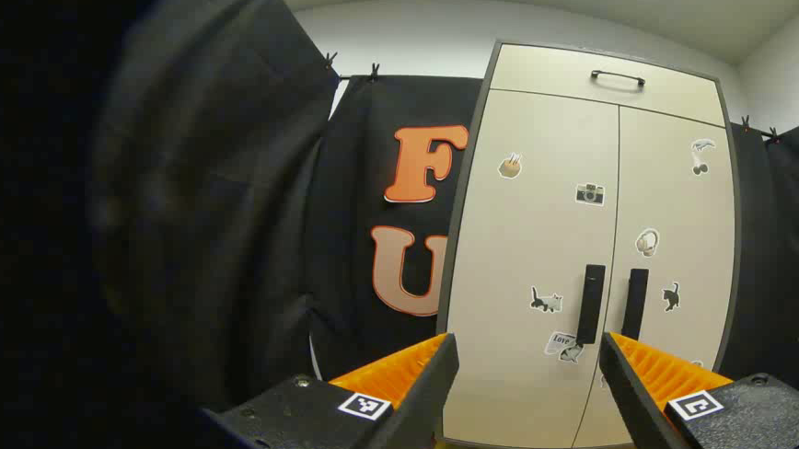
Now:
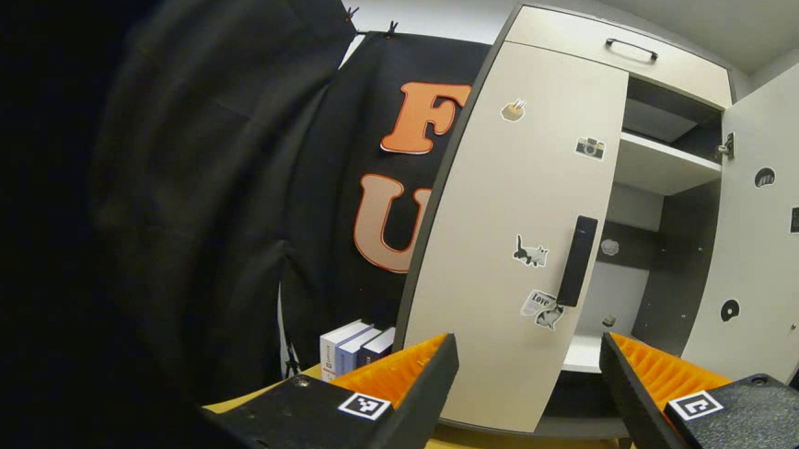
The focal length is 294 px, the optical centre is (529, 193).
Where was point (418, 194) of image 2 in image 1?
[429, 242]
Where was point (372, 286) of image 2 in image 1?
[399, 330]
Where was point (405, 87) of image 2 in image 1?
[398, 134]
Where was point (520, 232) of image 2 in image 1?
[534, 284]
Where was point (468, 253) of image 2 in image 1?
[489, 307]
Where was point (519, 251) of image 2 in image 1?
[536, 301]
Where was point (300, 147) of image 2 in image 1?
[306, 204]
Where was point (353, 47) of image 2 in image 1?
[339, 94]
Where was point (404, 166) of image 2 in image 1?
[411, 215]
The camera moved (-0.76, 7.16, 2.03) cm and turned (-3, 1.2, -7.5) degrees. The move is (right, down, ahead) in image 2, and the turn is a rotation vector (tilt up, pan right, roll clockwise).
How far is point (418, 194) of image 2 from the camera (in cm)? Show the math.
Same point in image 1: (429, 242)
Lens distortion: too large to triangulate
Estimated depth ~ 84.6 cm
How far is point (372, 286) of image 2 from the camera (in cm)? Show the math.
Same point in image 1: (399, 330)
Lens distortion: too large to triangulate
Estimated depth ~ 81.2 cm
